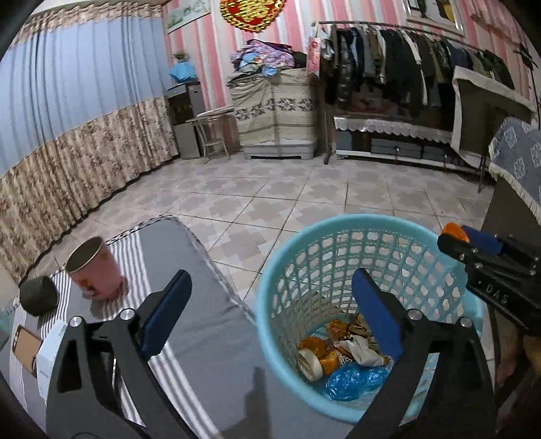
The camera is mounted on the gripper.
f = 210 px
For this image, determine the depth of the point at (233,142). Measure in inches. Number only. 92.9
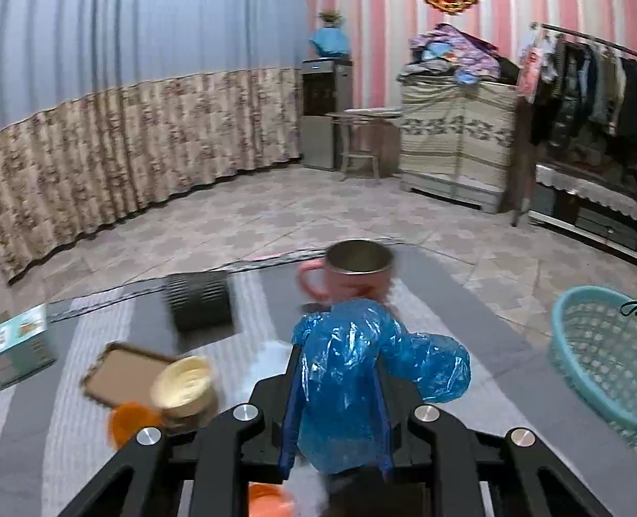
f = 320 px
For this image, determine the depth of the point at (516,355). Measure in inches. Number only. 10.8
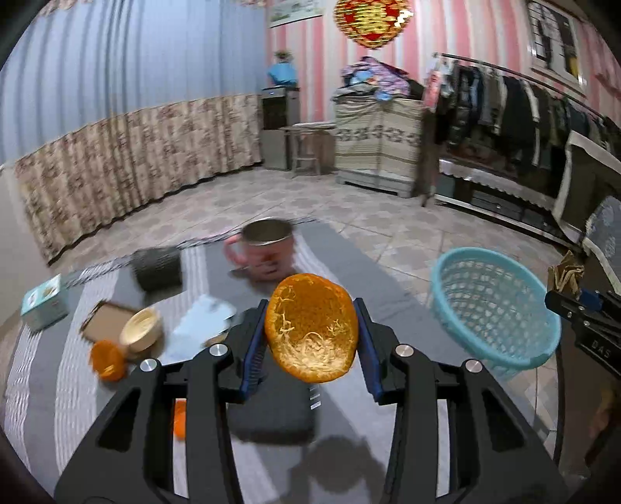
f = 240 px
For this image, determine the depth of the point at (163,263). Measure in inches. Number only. 11.3
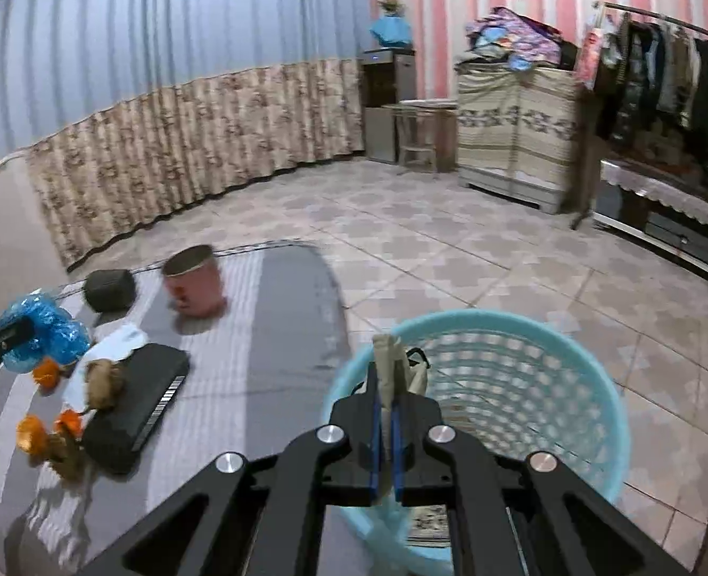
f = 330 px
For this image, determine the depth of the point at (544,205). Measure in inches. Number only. 65.0
